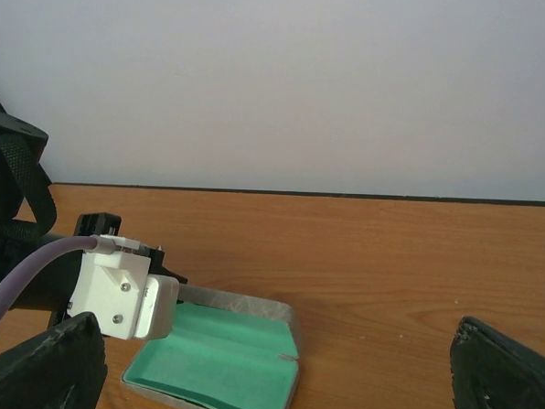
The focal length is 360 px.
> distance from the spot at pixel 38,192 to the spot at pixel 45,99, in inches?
21.9 in
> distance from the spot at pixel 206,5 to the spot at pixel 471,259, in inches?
17.5 in
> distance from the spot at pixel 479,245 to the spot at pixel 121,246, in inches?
14.9 in
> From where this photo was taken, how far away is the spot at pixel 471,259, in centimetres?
39.0 cm
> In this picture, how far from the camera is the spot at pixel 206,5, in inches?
18.2 in
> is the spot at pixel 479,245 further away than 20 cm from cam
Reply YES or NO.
YES
